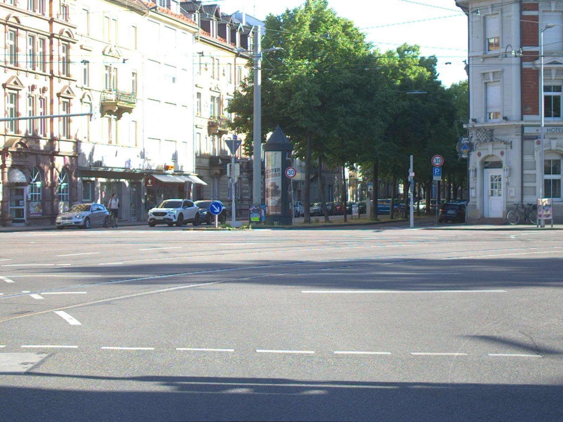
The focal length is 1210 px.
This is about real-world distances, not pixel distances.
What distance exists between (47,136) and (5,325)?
197ft

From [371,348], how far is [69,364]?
300cm

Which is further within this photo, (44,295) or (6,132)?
(6,132)

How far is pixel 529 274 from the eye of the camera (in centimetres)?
2062

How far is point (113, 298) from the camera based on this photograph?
1558 centimetres

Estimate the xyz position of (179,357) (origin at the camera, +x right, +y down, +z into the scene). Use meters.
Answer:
(-0.89, 1.26, 10.45)

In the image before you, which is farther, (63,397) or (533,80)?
(533,80)

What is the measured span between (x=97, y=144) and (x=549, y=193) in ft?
104

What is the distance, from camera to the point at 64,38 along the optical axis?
73297mm

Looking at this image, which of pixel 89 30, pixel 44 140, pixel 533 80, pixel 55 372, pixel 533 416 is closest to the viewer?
pixel 533 416

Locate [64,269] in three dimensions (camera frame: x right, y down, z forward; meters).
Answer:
(-3.83, 1.03, 21.27)

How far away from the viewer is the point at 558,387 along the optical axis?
9.35m

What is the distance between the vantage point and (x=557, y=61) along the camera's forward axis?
5743 centimetres

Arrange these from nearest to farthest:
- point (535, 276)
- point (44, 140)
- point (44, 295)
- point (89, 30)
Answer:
point (44, 295), point (535, 276), point (44, 140), point (89, 30)

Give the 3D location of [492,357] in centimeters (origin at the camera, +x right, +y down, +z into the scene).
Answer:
(189, 131, 1084)

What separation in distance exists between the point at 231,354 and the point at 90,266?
12.2 m

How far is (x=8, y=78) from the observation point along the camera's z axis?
66.4 metres

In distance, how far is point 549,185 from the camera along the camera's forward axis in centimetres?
5775

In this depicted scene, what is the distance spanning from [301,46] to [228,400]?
199ft

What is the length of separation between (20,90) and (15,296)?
53.8m

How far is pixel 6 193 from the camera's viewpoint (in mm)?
66754

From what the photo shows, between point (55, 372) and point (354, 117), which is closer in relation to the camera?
point (55, 372)

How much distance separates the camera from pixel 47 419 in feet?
25.2
